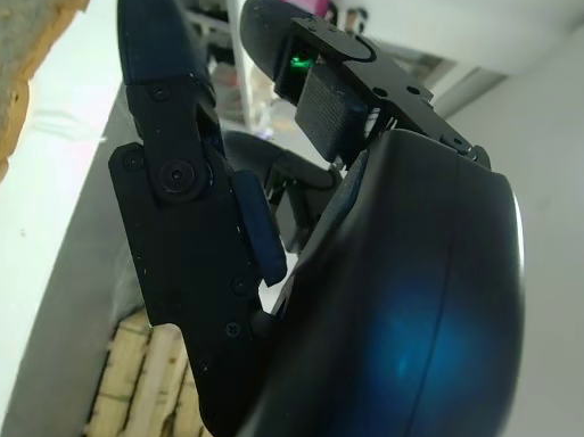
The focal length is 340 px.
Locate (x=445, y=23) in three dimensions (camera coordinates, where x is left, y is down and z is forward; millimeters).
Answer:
(-1059, -1348, 2355)

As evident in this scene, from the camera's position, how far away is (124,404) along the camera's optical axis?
109.31 inches

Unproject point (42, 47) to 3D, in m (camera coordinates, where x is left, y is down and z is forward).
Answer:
(0.086, -0.059, 0.113)

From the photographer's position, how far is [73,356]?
2.24m

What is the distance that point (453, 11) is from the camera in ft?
7.35

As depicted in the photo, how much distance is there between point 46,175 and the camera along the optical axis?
446mm

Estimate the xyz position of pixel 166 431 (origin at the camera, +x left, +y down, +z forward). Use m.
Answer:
(1.050, 1.787, 2.883)

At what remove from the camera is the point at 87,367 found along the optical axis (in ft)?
8.18

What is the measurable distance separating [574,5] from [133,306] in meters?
3.77

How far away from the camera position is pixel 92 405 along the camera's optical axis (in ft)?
9.25

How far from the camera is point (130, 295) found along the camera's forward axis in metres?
2.85

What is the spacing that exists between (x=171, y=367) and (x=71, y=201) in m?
2.65

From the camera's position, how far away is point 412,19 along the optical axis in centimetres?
239.8

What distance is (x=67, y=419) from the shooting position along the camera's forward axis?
241.2 cm
